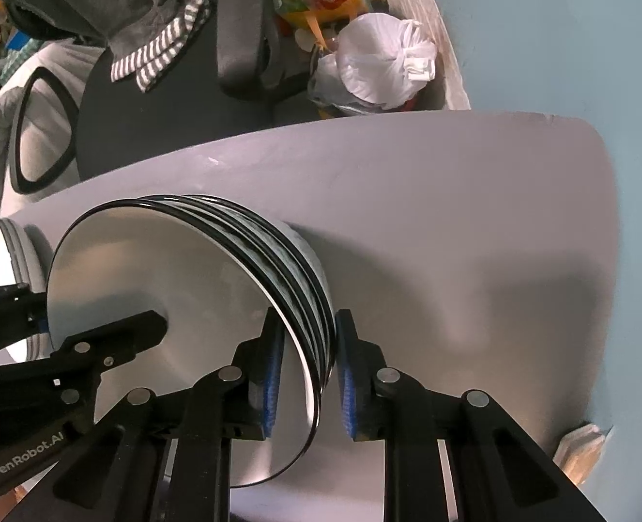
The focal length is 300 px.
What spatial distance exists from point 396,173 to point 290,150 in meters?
0.06

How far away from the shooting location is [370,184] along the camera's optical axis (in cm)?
15.5

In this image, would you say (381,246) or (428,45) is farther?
(428,45)

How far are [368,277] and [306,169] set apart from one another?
0.226 ft

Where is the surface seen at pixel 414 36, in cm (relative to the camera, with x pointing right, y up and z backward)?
(16.3, 37.3, -37.9)

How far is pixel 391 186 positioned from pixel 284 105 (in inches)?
23.24

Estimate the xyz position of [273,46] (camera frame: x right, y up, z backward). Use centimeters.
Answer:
(-4.6, 21.6, -24.3)

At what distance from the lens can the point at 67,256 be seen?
0.09 metres

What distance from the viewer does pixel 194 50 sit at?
375 millimetres

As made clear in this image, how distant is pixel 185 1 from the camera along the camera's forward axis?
32.8cm

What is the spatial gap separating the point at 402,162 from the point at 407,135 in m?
0.02

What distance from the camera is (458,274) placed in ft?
0.51

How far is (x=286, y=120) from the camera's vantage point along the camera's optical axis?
0.64 metres

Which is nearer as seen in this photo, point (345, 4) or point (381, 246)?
point (381, 246)

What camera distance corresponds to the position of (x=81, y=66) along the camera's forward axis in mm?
653

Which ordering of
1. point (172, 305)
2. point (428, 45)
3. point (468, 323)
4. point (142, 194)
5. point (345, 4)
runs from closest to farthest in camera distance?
point (172, 305) < point (468, 323) < point (142, 194) < point (428, 45) < point (345, 4)

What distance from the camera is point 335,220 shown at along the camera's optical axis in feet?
0.53

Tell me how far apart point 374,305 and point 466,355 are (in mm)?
68

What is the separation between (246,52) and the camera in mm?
213

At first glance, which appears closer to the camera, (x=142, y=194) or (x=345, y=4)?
(x=142, y=194)

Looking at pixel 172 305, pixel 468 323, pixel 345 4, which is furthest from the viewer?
pixel 345 4

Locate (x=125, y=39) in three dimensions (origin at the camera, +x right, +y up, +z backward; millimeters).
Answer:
(-381, 431, -366)

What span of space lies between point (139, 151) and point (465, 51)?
0.56 metres
